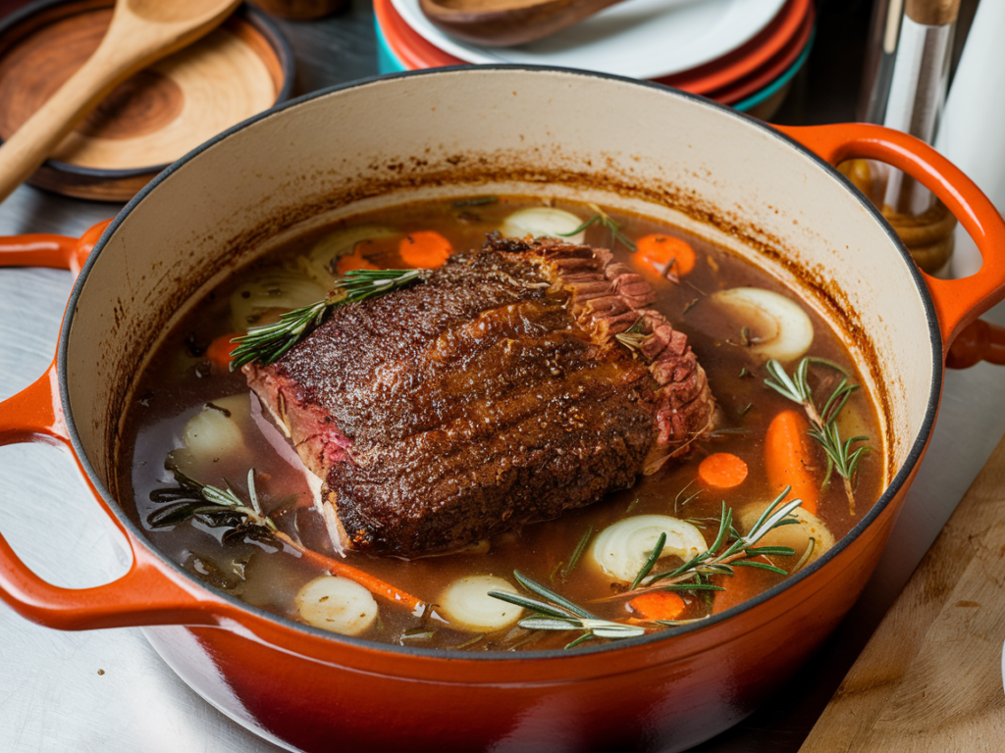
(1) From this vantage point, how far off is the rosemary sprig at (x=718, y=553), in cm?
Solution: 50.3 centimeters or so.
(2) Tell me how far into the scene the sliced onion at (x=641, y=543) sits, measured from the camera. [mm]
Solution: It's roughly 506 millimeters from the lens.
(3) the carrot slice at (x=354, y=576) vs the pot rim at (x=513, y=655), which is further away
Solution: The carrot slice is the more distant one.
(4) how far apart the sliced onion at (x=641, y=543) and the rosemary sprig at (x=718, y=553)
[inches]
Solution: Somewhere around 1.0 inches.
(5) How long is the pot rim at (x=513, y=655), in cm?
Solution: Around 25.8 centimeters long.
